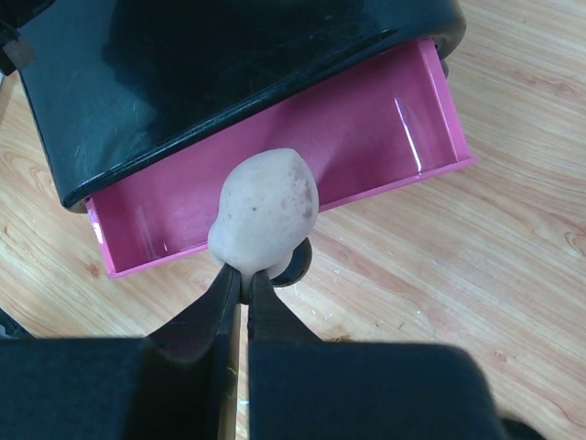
Tell me if the surface at (413, 280) is farther away than the surface at (155, 222). -> yes
How far apart are the surface at (187, 232) and the surface at (155, 222) in real space, point to point in millimeters? Leave out the unit. -> 19
How far does the camera sit from the surface at (356, 234) in millimeters? Leave out the unit. -> 321
In the actual world, the surface at (356, 234) is how far from the surface at (48, 150) in millimeters? Leave out the unit. -> 225
